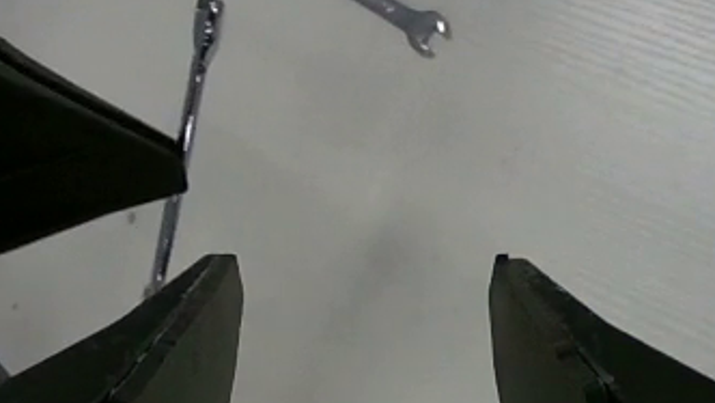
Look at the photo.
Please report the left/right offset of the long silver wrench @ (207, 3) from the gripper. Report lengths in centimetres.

left 9.4 cm

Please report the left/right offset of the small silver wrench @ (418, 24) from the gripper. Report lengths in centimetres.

right 2.6 cm

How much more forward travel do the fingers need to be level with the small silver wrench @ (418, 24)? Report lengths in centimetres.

approx. 23.2 cm

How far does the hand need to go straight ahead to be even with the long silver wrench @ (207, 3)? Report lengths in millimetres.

approx. 319 mm

